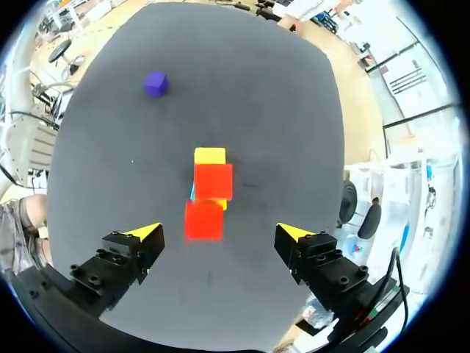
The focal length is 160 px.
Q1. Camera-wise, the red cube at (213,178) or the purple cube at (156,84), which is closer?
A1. red cube

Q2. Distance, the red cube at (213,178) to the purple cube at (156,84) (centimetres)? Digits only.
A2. 19.5

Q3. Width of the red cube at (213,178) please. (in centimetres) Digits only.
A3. 2.9

